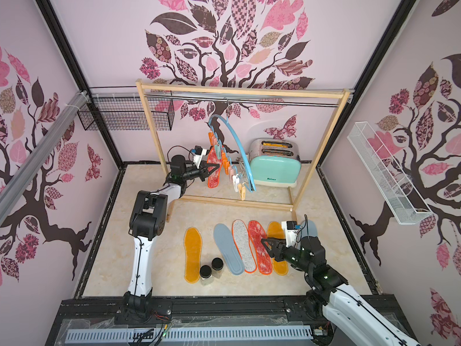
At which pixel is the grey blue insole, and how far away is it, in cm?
(222, 233), 95.4 cm
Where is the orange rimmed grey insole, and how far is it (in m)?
(239, 230), 0.956 m
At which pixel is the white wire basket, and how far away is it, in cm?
(373, 156), 86.9 cm
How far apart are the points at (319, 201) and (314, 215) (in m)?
0.084
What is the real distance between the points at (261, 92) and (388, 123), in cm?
56.7
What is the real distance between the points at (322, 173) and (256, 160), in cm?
50.3
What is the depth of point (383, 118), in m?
0.815
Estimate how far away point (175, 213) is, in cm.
102.2
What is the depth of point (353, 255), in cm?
88.8
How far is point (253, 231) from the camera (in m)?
0.953
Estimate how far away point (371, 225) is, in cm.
88.6
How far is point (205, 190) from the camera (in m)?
1.113
